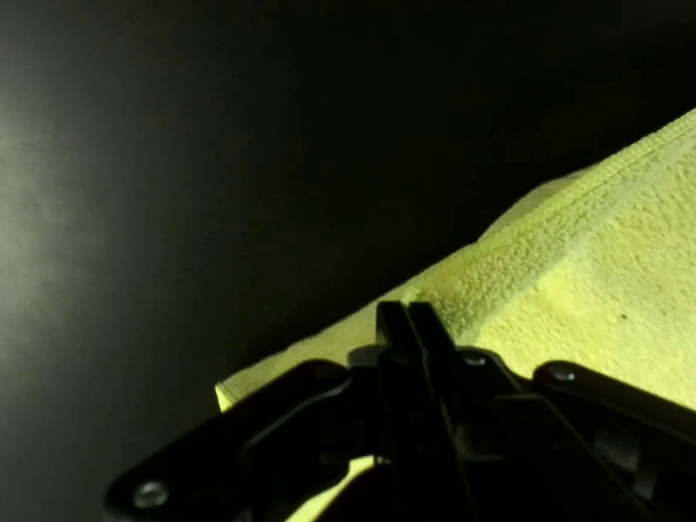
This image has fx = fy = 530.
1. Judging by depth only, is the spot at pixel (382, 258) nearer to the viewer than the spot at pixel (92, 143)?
No.
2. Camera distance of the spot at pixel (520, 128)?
257 mm.
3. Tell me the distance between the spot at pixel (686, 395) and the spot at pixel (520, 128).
166 mm.
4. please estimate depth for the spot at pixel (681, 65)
253 mm.
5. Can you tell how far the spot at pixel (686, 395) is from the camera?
290 mm.
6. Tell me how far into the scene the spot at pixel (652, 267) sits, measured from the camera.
261 mm.
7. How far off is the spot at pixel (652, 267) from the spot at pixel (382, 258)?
126 mm.
